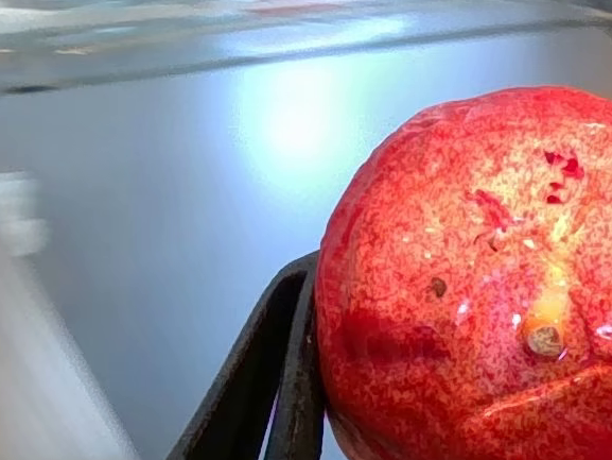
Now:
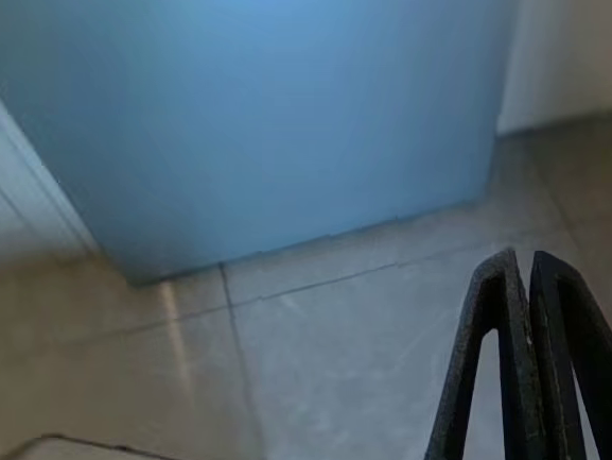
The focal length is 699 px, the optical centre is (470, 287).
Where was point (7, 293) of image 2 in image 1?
out of view
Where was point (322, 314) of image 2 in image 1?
out of view
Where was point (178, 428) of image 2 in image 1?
out of view
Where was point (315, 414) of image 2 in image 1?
out of view
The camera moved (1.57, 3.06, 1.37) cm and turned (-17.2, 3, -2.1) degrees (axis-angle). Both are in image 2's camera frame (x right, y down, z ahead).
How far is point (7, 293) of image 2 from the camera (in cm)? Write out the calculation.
Same point in image 1: out of view, so can't triangulate
Depth ≈ 107.1 cm
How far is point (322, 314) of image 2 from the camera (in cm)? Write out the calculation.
Same point in image 1: out of view, so can't triangulate
Depth ≈ 110.5 cm
